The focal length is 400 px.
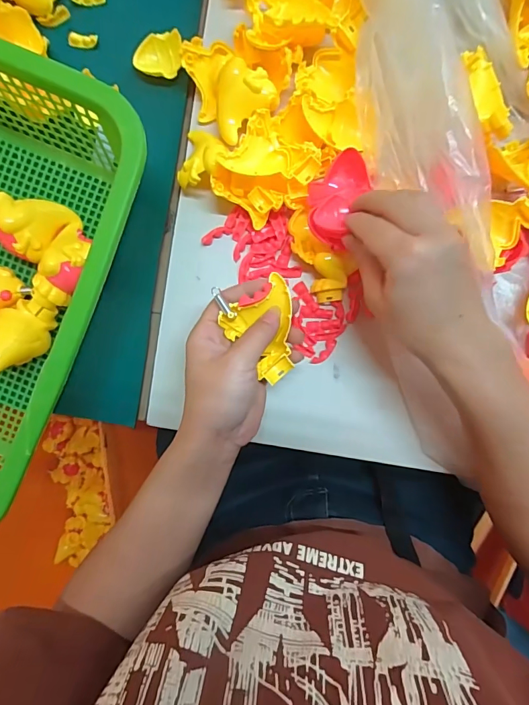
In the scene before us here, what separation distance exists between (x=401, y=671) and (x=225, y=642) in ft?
0.330

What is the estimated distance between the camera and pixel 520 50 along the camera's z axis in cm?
32.0

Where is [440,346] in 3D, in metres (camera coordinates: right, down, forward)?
(0.114, -0.004, 0.257)

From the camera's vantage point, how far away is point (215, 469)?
0.969ft

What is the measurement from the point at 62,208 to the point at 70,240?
0.127ft

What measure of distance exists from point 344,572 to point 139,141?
0.347 metres

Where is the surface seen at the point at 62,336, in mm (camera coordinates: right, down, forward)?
(-144, -11, 283)

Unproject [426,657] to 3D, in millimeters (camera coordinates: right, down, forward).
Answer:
(90, 170, 221)

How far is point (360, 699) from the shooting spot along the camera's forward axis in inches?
8.32

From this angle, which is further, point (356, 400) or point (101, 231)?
point (356, 400)

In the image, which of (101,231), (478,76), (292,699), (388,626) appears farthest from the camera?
(478,76)

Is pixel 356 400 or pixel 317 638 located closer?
pixel 317 638

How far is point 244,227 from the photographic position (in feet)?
1.165

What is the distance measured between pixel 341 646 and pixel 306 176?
337 mm

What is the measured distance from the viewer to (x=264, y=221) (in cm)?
34.6

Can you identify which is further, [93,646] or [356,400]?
[356,400]

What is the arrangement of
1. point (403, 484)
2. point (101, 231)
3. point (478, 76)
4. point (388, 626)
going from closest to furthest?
1. point (388, 626)
2. point (101, 231)
3. point (478, 76)
4. point (403, 484)

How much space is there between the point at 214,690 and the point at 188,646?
2.5 centimetres

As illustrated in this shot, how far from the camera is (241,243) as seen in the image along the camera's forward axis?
1.174 ft

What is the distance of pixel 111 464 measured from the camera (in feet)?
1.444

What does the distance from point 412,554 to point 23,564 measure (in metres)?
0.882

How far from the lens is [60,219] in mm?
353

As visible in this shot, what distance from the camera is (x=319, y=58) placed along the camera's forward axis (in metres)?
0.343
